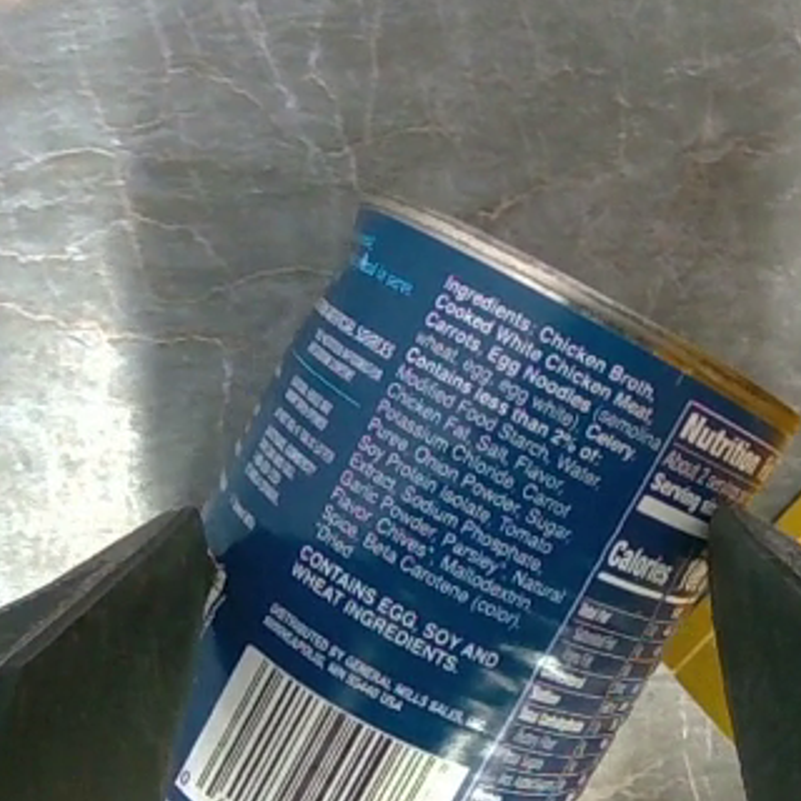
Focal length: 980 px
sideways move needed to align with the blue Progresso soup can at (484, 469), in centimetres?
Right by 0.5 cm

